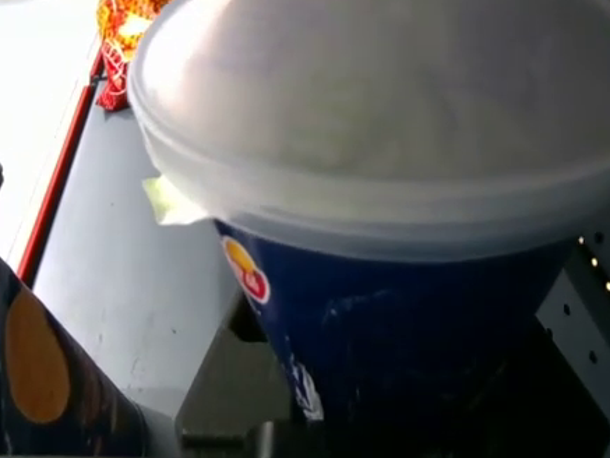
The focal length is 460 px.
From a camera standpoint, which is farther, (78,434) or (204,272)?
(204,272)

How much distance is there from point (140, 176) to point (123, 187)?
0.049 ft

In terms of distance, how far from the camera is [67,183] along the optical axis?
345 mm

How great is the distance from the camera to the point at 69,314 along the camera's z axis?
0.903 ft

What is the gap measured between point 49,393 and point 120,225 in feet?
0.56

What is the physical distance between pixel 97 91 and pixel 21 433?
348mm

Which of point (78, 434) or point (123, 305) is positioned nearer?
point (78, 434)

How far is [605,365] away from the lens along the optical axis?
0.698ft

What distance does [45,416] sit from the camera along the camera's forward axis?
15.8 centimetres

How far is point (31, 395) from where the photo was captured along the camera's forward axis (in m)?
0.15

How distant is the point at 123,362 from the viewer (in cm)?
25.5

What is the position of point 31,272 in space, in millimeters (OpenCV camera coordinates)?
(-173, 28, 295)

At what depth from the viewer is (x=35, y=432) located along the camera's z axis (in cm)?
15.3

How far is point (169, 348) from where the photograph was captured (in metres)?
0.26

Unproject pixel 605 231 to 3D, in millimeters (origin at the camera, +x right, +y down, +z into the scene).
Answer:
(147, 1, 215)

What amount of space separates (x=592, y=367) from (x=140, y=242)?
275 mm

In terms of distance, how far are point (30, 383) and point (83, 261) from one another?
0.514 ft

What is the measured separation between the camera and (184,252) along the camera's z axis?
0.30 meters

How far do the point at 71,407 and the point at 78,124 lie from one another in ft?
0.94

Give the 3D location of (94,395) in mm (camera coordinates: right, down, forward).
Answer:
(-86, 68, 189)
